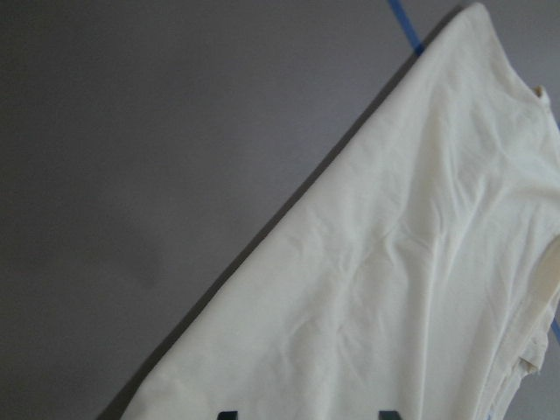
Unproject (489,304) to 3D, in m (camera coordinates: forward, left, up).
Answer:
(0.305, -0.157, -0.069)

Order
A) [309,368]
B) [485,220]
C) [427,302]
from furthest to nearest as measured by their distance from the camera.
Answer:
[485,220]
[427,302]
[309,368]

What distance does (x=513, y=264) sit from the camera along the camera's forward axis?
1.036ft

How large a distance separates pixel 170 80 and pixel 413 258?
0.576 ft

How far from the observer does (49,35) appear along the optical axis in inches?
6.38

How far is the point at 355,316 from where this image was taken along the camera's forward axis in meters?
0.239

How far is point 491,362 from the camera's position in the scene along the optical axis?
0.985ft

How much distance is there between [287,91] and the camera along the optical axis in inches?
8.34

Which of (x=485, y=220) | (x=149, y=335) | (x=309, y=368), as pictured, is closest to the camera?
(x=149, y=335)

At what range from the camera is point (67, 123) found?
16.6 centimetres

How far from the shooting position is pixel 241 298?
202 millimetres

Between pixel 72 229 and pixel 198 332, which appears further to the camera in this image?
pixel 198 332

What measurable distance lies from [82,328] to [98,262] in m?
0.028

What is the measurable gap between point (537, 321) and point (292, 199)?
24.1 cm

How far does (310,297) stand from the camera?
0.221m

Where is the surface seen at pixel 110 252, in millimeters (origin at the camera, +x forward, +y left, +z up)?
(176, 73, -17)

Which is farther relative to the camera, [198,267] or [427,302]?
[427,302]

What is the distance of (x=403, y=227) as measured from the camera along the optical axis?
0.256 meters

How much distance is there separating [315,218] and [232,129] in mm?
65

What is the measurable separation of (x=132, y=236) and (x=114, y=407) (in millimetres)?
76

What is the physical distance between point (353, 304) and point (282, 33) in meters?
0.154

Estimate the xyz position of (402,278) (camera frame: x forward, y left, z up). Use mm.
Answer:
(254, -76, -41)

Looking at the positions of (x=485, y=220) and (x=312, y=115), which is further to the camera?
(x=485, y=220)
